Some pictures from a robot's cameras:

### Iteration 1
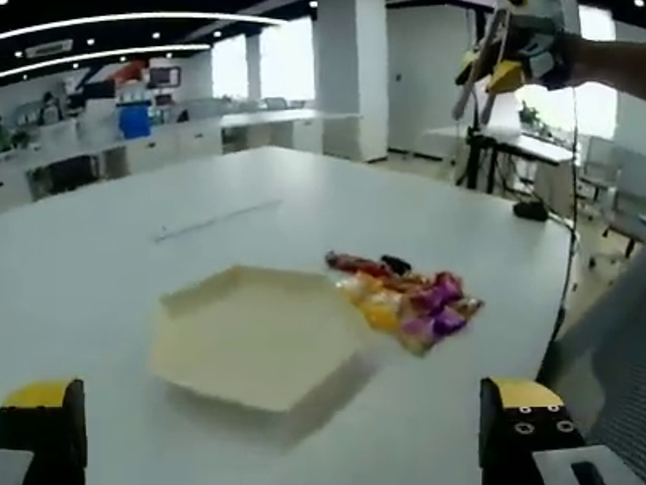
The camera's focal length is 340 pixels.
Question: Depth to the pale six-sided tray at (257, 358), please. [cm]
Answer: 30.3 cm

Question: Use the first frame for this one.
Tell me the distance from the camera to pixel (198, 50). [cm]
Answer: 537.8 cm


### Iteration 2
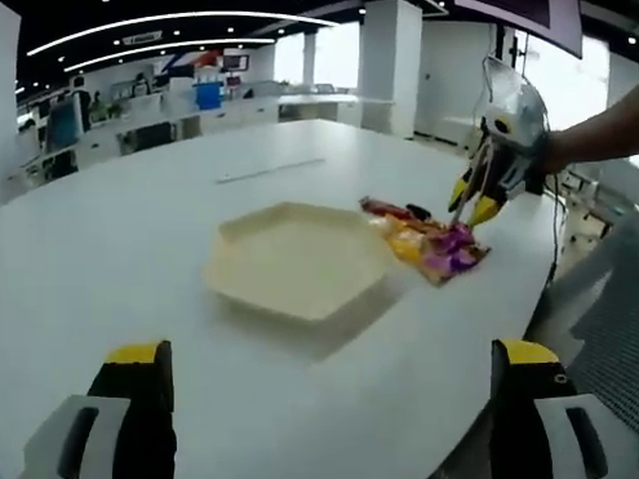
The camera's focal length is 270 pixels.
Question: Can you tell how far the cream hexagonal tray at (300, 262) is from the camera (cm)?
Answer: 32.3 cm


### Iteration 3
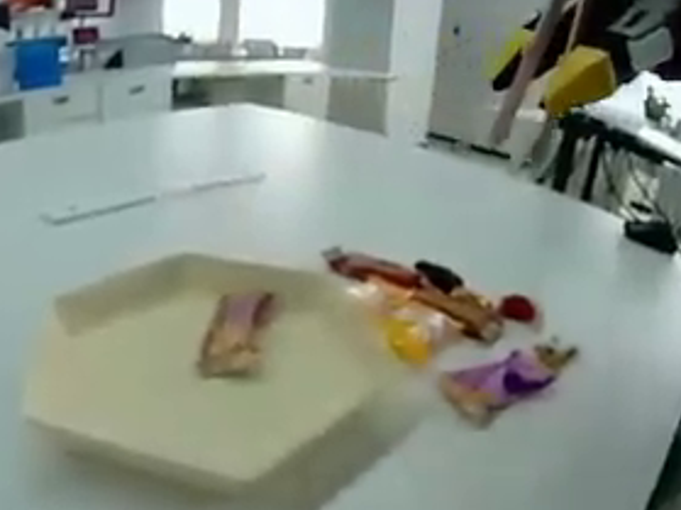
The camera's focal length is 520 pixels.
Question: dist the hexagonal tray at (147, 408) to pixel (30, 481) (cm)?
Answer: 7.7 cm

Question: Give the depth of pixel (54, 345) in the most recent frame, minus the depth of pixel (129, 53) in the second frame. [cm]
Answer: -395.4 cm


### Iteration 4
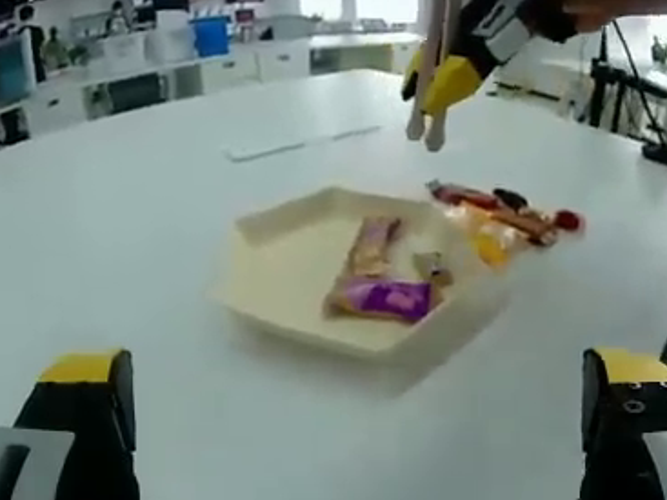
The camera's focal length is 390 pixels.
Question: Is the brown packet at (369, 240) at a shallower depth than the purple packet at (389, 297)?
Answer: no


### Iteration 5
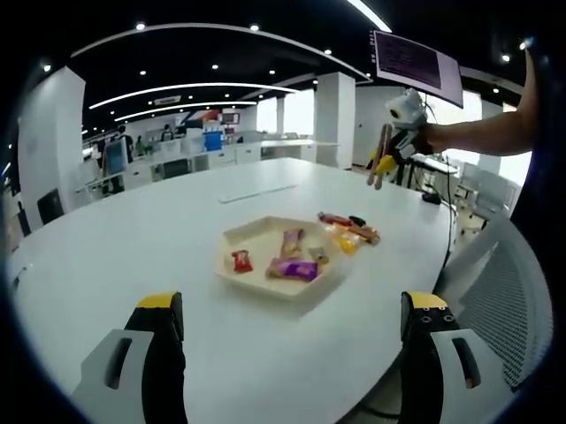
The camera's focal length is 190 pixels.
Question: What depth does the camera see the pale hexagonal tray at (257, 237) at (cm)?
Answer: 37.8 cm

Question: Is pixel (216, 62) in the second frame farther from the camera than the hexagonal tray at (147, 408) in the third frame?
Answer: yes

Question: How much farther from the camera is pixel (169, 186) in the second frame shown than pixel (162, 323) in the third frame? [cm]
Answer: 20.9 cm

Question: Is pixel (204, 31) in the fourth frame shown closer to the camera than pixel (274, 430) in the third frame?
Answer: no

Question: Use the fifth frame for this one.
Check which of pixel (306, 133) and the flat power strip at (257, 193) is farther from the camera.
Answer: pixel (306, 133)

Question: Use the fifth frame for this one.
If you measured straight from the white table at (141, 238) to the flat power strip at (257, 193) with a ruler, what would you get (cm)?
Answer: 41.7 cm

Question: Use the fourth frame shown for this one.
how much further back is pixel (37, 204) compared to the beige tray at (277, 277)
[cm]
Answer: 14.0 cm

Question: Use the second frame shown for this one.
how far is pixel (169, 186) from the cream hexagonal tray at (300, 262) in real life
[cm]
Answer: 41.3 cm

